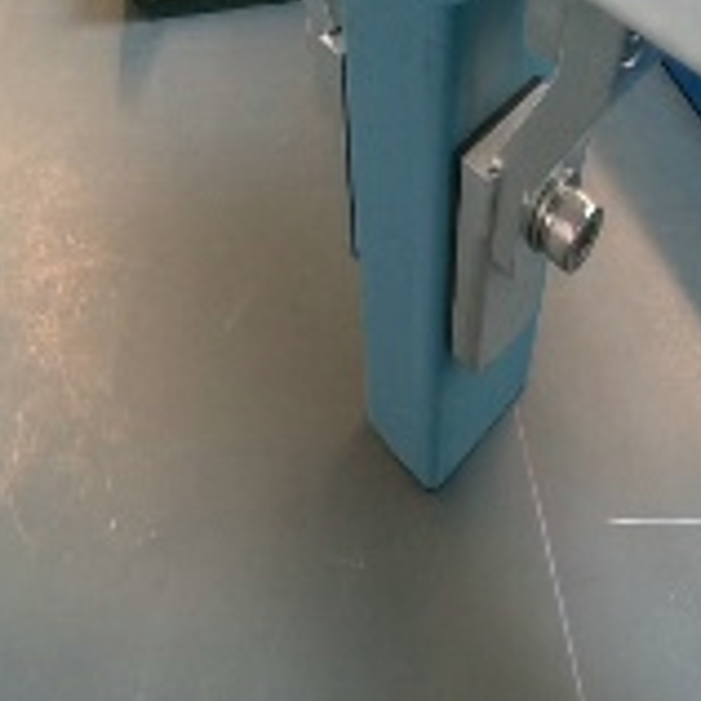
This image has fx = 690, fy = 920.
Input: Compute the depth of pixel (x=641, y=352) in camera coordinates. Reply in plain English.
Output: The distance between the lens and pixel (x=641, y=352) is 19.1 cm.
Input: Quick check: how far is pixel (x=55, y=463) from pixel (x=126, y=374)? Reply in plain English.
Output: The straight-line distance between pixel (x=55, y=463) and pixel (x=126, y=374) is 2.6 cm.
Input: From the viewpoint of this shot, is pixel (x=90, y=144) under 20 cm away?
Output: No
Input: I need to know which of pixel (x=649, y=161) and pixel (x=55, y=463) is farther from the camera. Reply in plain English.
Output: Ranking pixel (x=649, y=161) and pixel (x=55, y=463) by depth, the farther comes out as pixel (x=649, y=161).
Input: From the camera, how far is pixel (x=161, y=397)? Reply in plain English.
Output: The camera sees pixel (x=161, y=397) at a depth of 19.3 cm.
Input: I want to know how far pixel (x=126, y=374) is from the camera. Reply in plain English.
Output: In camera coordinates, pixel (x=126, y=374) has a depth of 19.7 cm.
